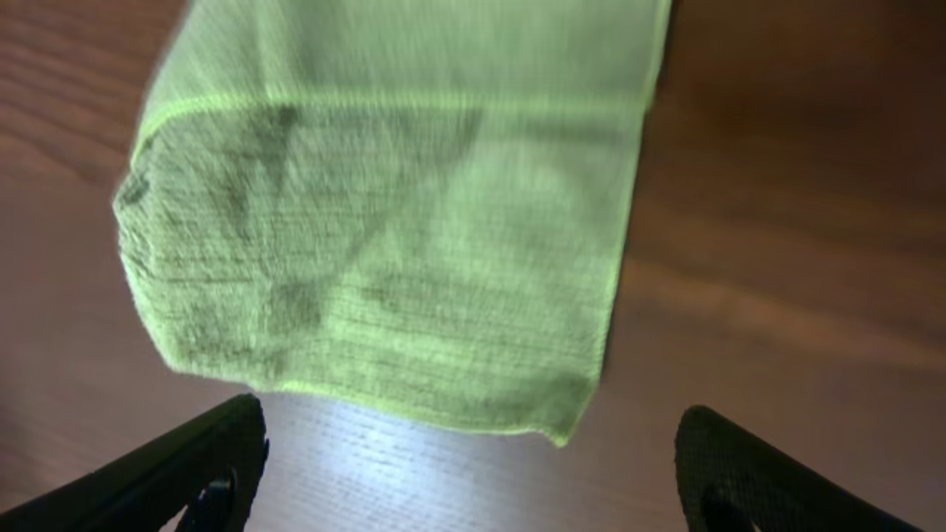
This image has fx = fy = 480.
Straight-line distance, gripper fingertips to the green cloth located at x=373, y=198?
a) 0.351 m
b) 0.139 m
c) 0.221 m
d) 0.088 m
b
